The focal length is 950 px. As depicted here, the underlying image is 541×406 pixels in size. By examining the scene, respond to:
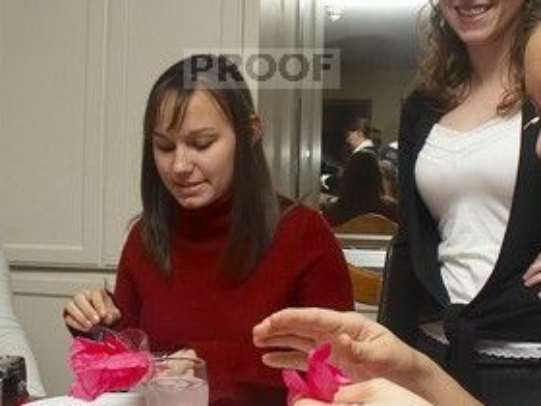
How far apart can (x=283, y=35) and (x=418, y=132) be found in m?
1.38

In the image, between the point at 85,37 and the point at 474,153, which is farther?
the point at 85,37

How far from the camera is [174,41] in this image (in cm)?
290

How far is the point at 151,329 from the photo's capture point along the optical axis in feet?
5.86

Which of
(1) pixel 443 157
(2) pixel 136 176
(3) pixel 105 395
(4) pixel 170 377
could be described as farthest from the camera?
(2) pixel 136 176

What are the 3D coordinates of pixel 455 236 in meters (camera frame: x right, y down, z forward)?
(0.34, 0.06, 1.74)

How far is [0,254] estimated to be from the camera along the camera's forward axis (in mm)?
2397

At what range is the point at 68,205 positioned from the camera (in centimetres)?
301

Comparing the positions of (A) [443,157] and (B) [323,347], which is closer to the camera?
(B) [323,347]

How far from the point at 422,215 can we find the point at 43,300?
5.35 ft

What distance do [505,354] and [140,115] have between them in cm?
164

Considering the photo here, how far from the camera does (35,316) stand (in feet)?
9.99

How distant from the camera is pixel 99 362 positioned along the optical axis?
50.2 inches

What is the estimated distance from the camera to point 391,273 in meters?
1.87

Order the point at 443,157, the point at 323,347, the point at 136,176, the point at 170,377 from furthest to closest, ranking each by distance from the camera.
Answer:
the point at 136,176
the point at 443,157
the point at 170,377
the point at 323,347

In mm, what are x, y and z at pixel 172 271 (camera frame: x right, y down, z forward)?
(-189, 132, 1827)

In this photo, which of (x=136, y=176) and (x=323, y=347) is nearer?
(x=323, y=347)

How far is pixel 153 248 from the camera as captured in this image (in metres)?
1.84

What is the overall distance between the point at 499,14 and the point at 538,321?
1.84ft

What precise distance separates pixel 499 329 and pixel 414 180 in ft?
1.07

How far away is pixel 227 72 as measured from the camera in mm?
1828

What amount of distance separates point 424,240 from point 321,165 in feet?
5.42

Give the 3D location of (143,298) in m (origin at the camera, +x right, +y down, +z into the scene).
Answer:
(-0.24, 0.18, 1.83)
